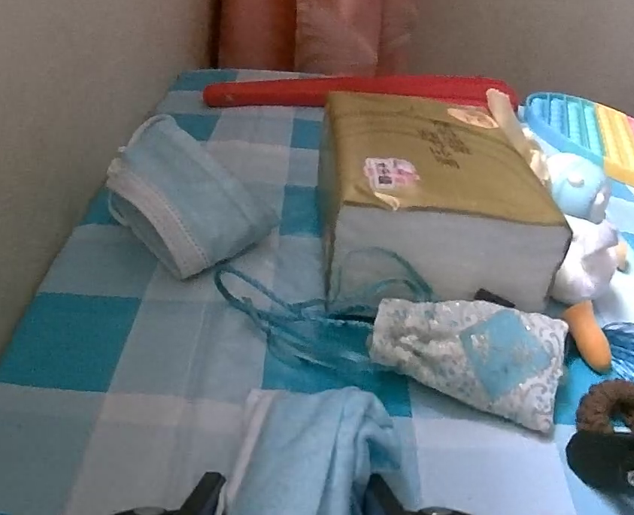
Input: The crumpled light-blue face mask seen at (309, 489) is how far from the camera (cm)? No need to be exact.
Output: 12 cm
Input: Which has the larger distance to the camera, the blue-checked tabletop seen at (121, 376) or the surface at (59, 16)?
Output: The surface at (59, 16)
Input: Estimate the camera's range to the surface at (63, 347). Use cm. No need to be exact.
Output: 21 cm
Input: Check if the surface at (207, 129) is closer to camera than the surface at (31, 255).
Output: No
